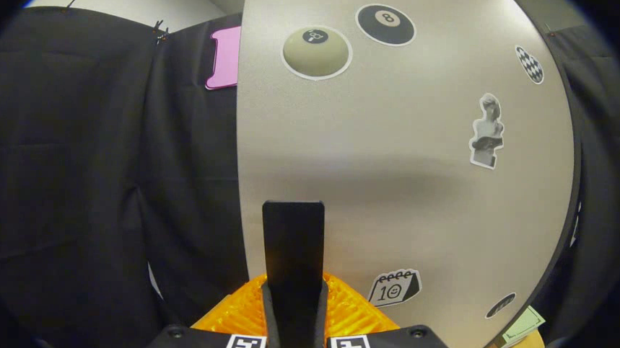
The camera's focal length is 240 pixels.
Let me know the depth of the cabinet door seen at (411,150). Reply in plain English.
Approximately 165 millimetres.
Checking: how far is the cabinet door seen at (411,150) from point (333,3)? Reply in plain English.
Around 162 millimetres.
How far is point (242,125) from me, looking through this camera? Reply in plain English.
About 153 millimetres.
Guess how far point (333,3) is from the lens. Reply in plain English.
152 millimetres from the camera.
Could you estimate how far point (255,28) is from the camera? Reply in plain English.
Maybe 151 millimetres.
which of point (373,322) and point (255,46) does the camera see from farther away
Reply in plain English.
Point (255,46) is deeper.
I want to know how far point (398,205) is from the camera. Reply in plain English.
I'd estimate 168 millimetres.
How far from the camera would you say point (291,68) is? Reply in plain English.
The depth is 153 millimetres.
